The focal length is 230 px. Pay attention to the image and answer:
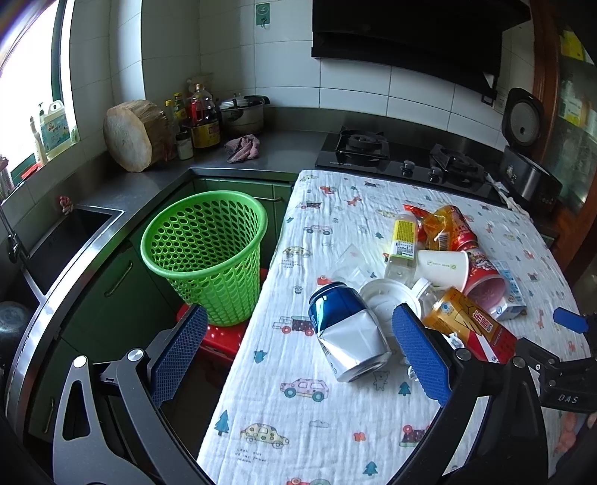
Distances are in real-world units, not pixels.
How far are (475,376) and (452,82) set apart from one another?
1.23 m

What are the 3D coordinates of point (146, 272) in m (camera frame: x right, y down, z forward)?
(-0.470, 0.096, 0.585)

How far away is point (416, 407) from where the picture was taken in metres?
0.19

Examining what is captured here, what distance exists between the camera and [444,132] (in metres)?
0.88

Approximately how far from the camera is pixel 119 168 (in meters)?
0.79

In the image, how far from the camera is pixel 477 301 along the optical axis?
291 mm

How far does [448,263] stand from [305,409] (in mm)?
275

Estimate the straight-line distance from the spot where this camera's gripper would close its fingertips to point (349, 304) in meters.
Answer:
0.13

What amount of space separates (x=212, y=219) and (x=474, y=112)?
49.39 inches

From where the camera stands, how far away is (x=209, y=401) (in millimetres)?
735

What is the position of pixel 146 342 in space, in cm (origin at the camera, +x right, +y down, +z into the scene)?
(-50.1, 32.9, 56.8)

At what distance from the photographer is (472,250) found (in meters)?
0.31

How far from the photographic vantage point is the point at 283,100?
0.99m

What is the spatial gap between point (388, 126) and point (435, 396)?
44.68 inches

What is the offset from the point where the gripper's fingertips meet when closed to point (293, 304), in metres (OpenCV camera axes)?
(-0.010, 0.055, 0.182)

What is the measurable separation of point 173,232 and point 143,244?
0.387 feet

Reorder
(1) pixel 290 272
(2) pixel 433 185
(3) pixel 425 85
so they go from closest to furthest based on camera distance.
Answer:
(1) pixel 290 272
(2) pixel 433 185
(3) pixel 425 85

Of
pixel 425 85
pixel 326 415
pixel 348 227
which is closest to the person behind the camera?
pixel 326 415

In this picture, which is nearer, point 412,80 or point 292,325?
point 292,325

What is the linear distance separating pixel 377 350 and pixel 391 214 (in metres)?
0.35

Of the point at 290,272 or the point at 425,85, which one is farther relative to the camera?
the point at 425,85

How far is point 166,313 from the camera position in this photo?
26.95 inches

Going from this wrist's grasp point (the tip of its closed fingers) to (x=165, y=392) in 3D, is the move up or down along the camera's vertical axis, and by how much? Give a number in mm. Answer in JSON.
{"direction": "down", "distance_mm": 22}

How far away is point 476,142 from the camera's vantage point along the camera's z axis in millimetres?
848

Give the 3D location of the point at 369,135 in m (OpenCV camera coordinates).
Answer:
(0.282, -0.432, 0.851)

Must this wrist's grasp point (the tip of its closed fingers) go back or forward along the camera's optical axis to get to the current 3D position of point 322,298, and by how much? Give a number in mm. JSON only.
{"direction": "forward", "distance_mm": 125}

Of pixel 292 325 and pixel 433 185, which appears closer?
pixel 292 325
